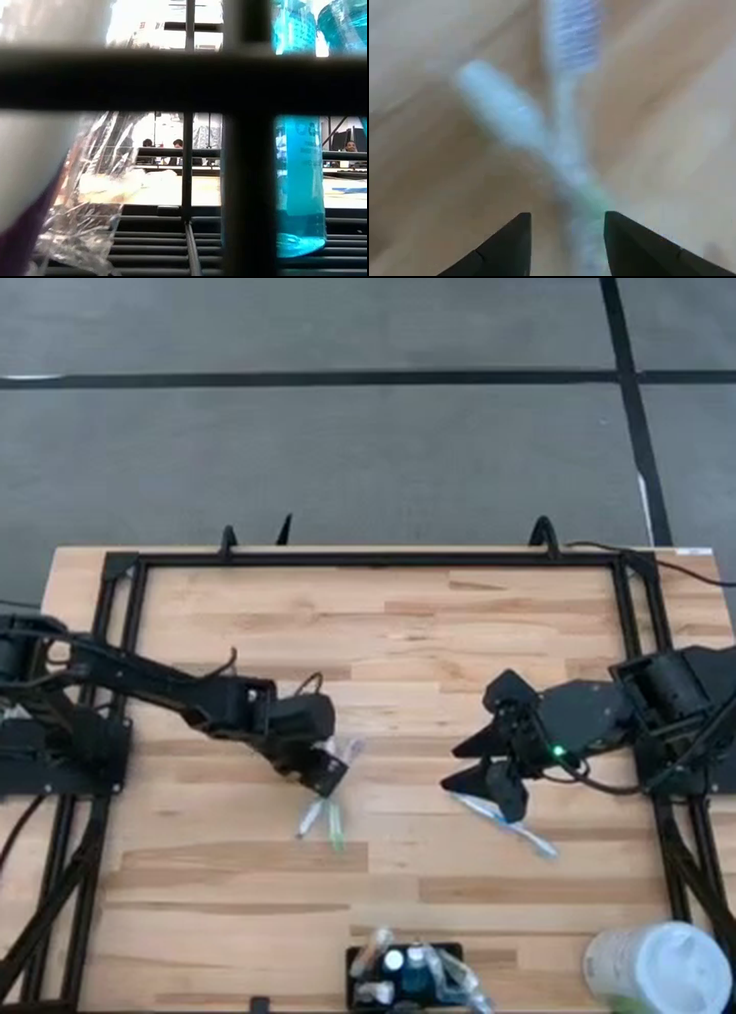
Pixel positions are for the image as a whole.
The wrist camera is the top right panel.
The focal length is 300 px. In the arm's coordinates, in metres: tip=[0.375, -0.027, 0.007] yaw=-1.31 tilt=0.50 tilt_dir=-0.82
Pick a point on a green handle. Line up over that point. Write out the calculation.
Green handle: pixel (594, 201)
Where the gripper would land: (552, 208)
Error right in the image: about 0.022 m
Error up in the image: about 0.001 m
Image right, in the arm's axes = (cos(yaw), sin(yaw)) = (cos(-1.31), sin(-1.31)) = (0.258, -0.966)
Image up, in the arm's axes = (-sin(yaw), cos(yaw)) = (0.966, 0.258)
Move = error right * image right + error up * image up = 0.022 * (0.258, -0.966) + 0.001 * (0.966, 0.258) = (0.007, -0.021) m
Target = tip + move = (0.375, -0.027) + (0.007, -0.021) = (0.382, -0.048) m
Length of the move = sqrt(0.007^2 + (-0.021)^2) = 0.022 m
Lined up to begin with (within 0.02 m)? 0.022 >= 0.02, so no
